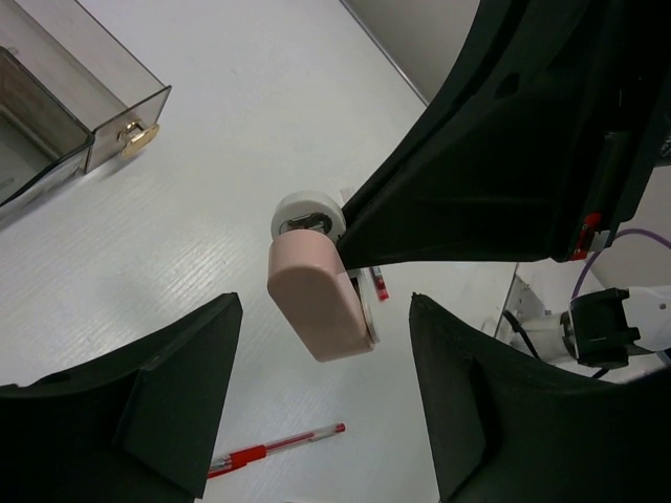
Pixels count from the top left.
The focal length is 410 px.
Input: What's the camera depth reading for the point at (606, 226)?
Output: I'd estimate 14.4 cm.
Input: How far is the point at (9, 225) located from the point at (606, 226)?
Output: Around 36.6 cm.
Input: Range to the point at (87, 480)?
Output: The point at (87, 480) sits about 6.5 cm away.
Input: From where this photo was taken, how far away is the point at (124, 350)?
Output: Looks like 9.2 cm.
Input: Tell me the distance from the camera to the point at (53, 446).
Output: About 5.6 cm.
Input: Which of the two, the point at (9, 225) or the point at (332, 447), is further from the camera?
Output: The point at (332, 447) is more distant.
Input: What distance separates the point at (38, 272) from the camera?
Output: 29.6 cm from the camera.
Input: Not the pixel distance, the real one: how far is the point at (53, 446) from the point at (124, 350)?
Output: I get 3.8 cm.
